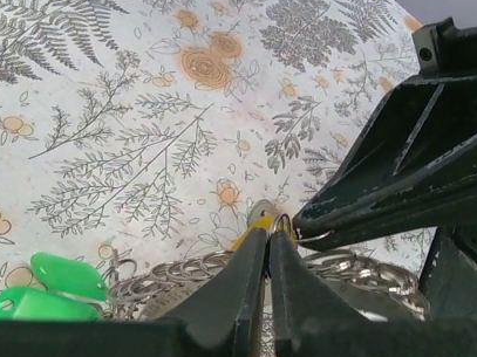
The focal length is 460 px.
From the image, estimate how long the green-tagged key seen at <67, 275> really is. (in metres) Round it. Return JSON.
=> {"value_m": 0.04}
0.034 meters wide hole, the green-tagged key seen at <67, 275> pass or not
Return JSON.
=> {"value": true}
